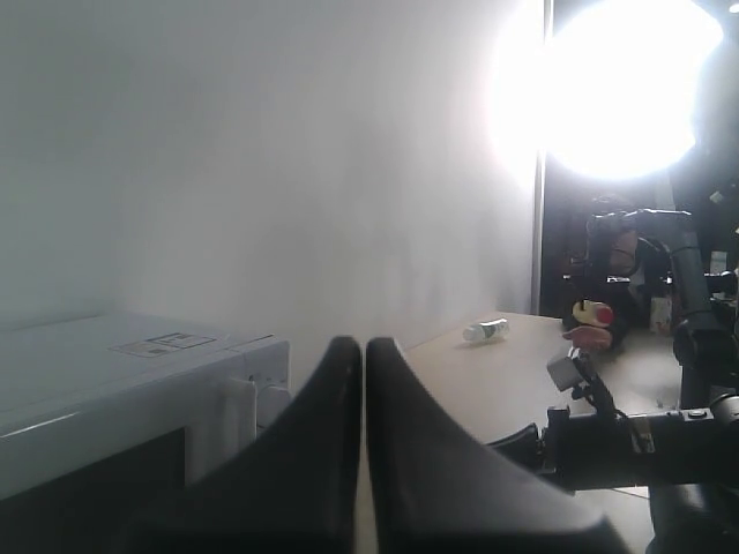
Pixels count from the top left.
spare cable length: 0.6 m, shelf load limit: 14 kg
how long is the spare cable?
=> 0.6 m
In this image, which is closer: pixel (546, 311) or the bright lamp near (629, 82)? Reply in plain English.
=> The bright lamp near (629, 82), by the look of it.
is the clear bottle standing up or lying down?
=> it's lying on its side.
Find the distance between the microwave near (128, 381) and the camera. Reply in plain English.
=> I'd say 50 cm.
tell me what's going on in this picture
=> a gripper's dark fingers point into a scene with a white appliance on the left, a light-coloured tabletop, black robot arms on the right and a very bright light above them.
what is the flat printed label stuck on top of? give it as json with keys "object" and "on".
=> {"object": "printed label", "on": "microwave"}
